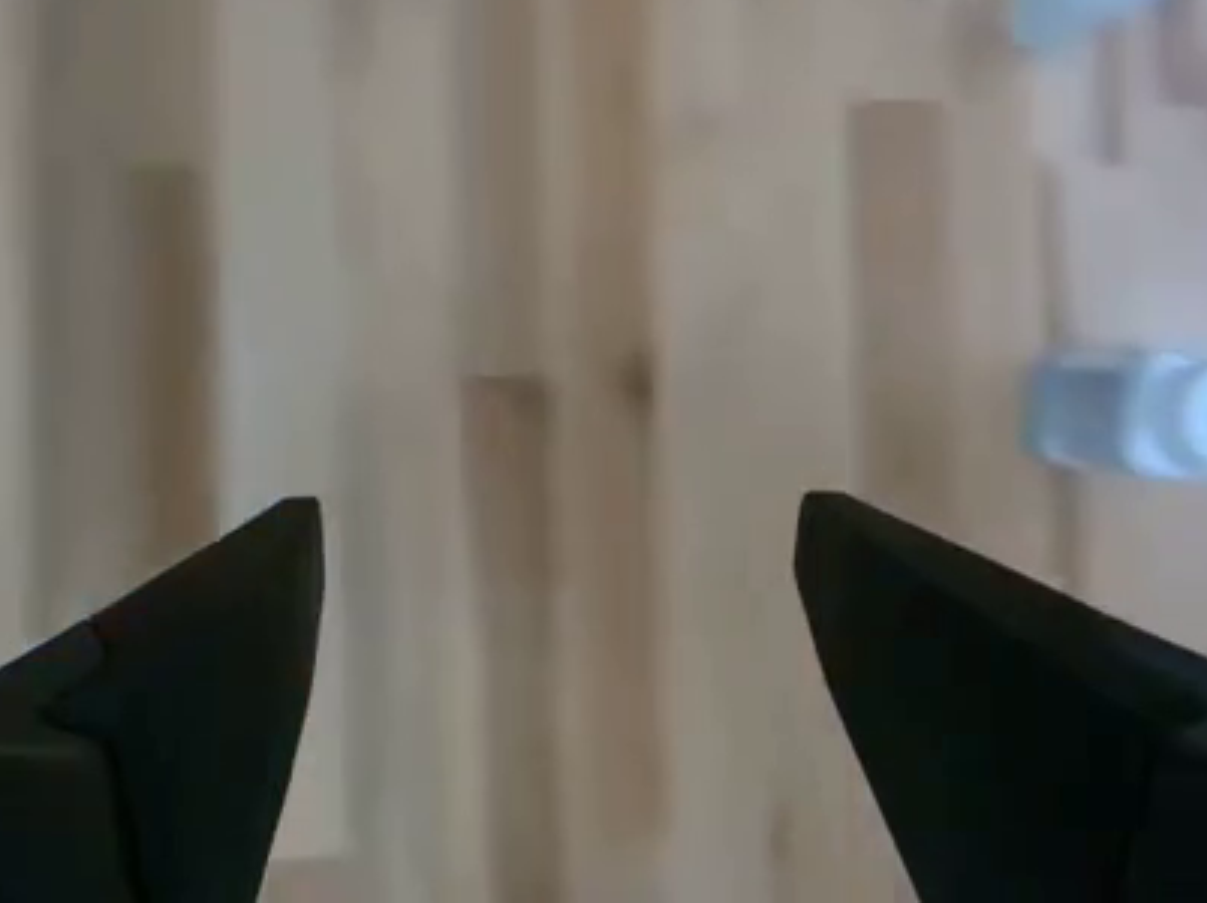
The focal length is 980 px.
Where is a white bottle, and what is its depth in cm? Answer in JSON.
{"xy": [1139, 410], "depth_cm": 36.4}
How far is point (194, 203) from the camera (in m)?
0.38
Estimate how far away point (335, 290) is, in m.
0.39
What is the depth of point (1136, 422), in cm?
36.5
